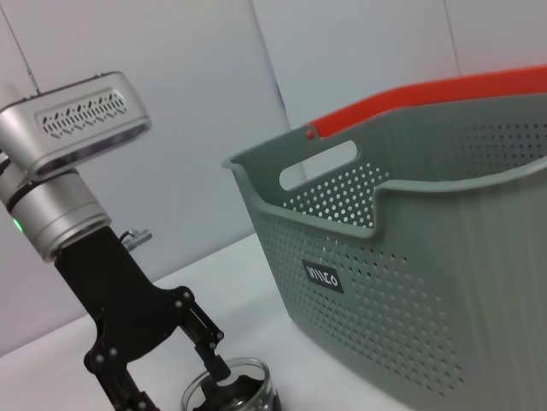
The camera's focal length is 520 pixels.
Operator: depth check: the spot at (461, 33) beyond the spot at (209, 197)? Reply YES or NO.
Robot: NO
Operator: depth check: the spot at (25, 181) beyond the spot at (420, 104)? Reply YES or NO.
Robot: NO
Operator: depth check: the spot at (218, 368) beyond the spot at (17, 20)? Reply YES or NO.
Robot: NO
